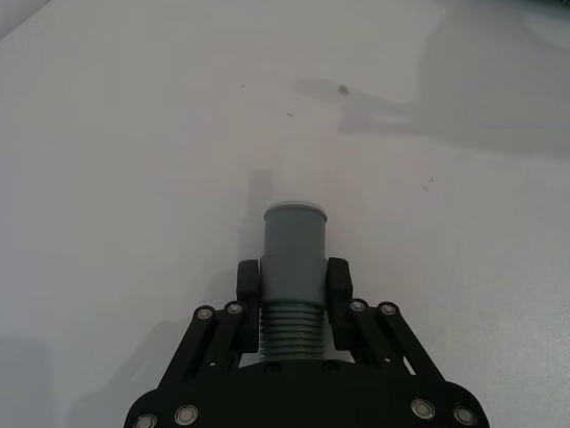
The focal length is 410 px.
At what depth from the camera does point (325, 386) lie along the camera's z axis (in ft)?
0.334

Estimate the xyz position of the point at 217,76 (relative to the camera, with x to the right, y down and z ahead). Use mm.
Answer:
(-38, -77, 230)

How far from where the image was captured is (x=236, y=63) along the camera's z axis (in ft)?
0.766

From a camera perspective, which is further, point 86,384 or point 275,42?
point 275,42

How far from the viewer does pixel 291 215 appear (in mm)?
166

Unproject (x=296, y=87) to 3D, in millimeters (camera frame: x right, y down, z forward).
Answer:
(6, -69, 226)

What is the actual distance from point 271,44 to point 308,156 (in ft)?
0.253

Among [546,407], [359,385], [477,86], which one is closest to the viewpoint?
[359,385]

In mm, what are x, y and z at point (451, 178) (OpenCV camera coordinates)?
(83, -17, 204)

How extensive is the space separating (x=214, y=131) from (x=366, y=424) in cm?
16.4

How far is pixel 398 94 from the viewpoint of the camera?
22.4cm

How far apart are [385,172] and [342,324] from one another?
91 millimetres

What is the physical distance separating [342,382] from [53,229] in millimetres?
162

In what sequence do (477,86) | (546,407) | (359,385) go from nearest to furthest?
(359,385) → (546,407) → (477,86)

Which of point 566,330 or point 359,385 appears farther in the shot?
point 566,330

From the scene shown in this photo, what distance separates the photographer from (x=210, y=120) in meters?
0.219

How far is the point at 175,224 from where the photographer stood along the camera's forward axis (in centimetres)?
19.7

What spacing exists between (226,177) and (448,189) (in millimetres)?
110

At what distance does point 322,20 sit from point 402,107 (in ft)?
0.243

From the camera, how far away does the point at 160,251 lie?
7.58 inches

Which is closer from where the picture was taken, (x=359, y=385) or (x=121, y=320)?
(x=359, y=385)

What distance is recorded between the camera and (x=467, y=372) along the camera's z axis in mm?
169

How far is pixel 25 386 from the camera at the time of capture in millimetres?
169
